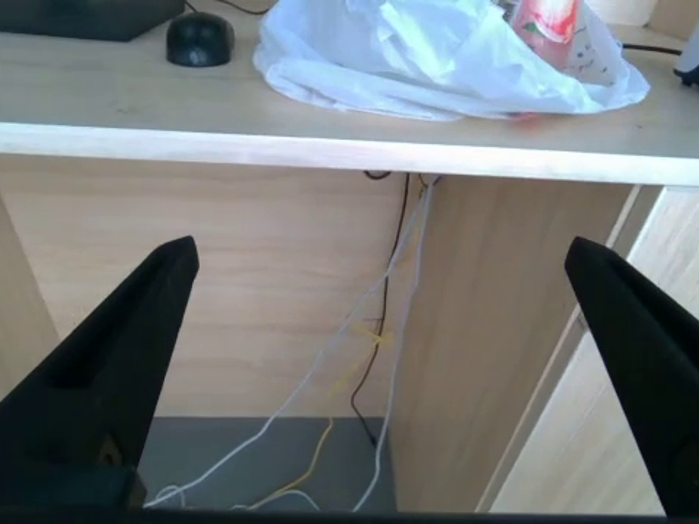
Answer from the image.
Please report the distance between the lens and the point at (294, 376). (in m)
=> Approx. 1.030m.
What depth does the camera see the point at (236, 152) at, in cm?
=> Approx. 29.3cm.
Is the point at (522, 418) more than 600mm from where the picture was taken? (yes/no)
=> No.
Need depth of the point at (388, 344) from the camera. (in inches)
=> Approx. 38.6in.
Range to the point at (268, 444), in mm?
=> Approx. 1045mm.
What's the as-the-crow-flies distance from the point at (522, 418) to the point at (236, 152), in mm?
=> Approx. 364mm.
